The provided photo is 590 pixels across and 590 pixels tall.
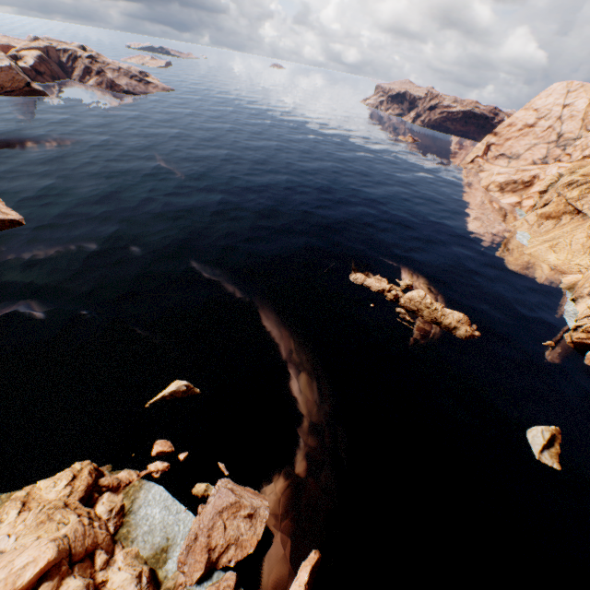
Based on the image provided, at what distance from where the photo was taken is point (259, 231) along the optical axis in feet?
161

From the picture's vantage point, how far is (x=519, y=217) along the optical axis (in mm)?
72812

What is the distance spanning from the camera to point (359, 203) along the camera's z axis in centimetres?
6444

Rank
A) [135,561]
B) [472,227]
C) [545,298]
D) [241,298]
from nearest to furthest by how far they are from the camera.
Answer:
1. [135,561]
2. [241,298]
3. [545,298]
4. [472,227]

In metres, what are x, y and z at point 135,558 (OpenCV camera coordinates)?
(-9.11, 14.99, 16.80)

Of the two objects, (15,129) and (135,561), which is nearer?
(135,561)

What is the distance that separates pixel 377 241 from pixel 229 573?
47559mm

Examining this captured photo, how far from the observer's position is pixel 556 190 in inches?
2505

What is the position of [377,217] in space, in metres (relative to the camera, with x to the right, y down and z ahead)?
(16.89, -15.94, 60.38)

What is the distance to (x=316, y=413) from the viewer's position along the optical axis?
86.6 ft

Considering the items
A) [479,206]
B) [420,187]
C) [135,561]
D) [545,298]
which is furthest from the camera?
[420,187]

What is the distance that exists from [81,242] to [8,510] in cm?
3241

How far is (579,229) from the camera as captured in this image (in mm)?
55156

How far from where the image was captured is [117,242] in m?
40.9

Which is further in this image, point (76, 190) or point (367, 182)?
point (367, 182)

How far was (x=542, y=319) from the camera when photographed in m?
42.1

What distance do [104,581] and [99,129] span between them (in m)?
92.8

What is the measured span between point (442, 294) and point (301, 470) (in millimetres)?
32247

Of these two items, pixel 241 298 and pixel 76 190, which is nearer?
pixel 241 298

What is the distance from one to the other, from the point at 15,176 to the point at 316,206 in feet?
175

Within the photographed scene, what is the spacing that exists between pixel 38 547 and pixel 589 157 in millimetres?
112066

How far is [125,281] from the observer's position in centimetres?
3541

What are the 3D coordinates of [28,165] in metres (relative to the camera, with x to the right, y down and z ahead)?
(-49.48, -24.01, 54.69)
